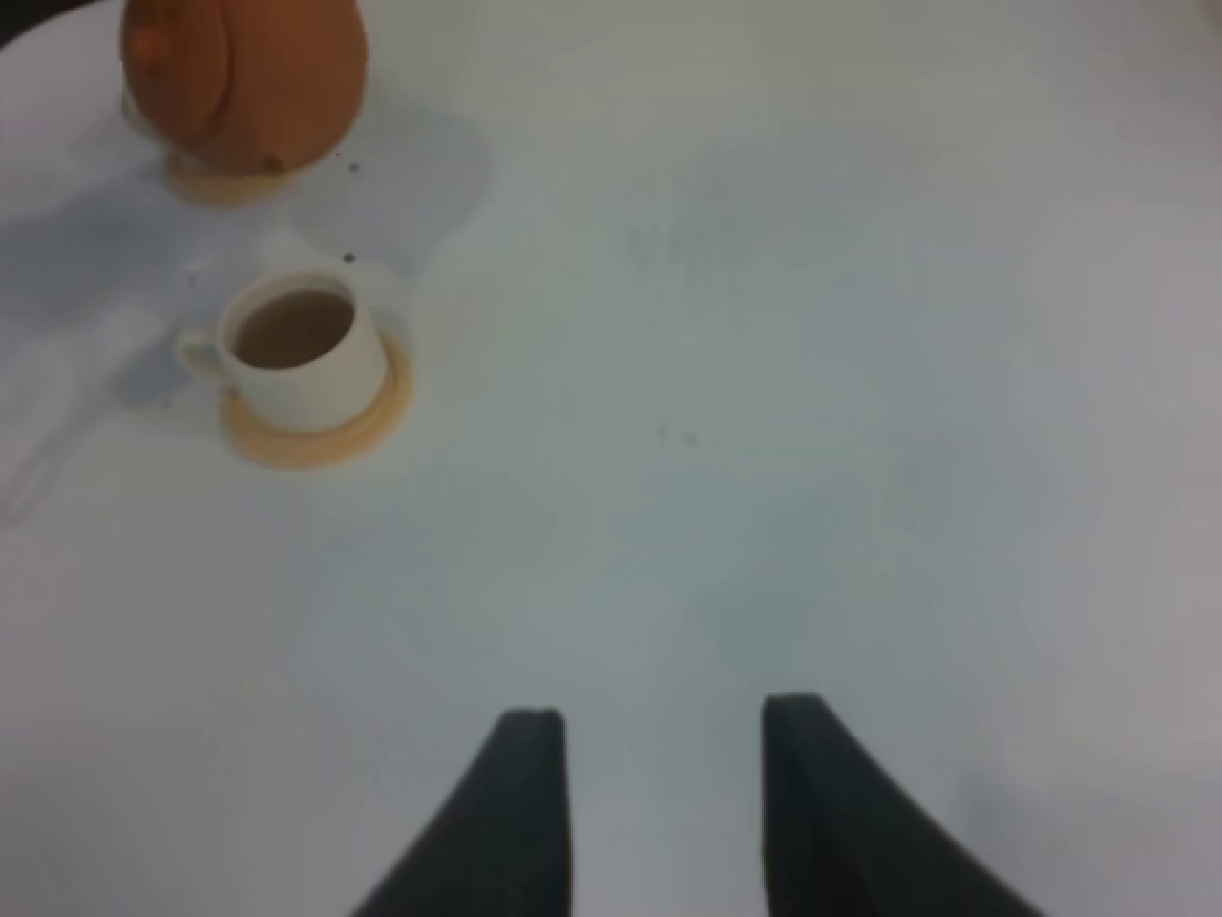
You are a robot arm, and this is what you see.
Tell me how wide the filled cup located at (296,348) is. [inches] Answer: 2.3
The teapot located at (245,73) to the filled cup located at (296,348), how far in inches? Answer: 4.5
Who's closer to the camera, the teapot located at (245,73) or the filled cup located at (296,348)? Answer: teapot
